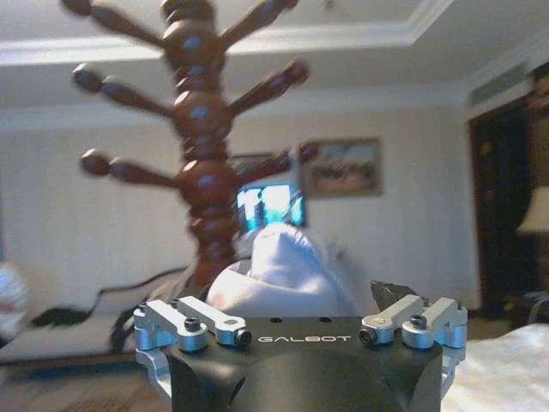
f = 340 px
> The spot at x=96, y=63 from the spot at x=156, y=133, distance (meters)?
1.03 m
> Judging from the image, how far is the spot at x=330, y=13 from the spot at x=490, y=360 (meters)?
2.25 m
> What distance is the spot at x=76, y=45 from the camera at (meters)?
2.39 m
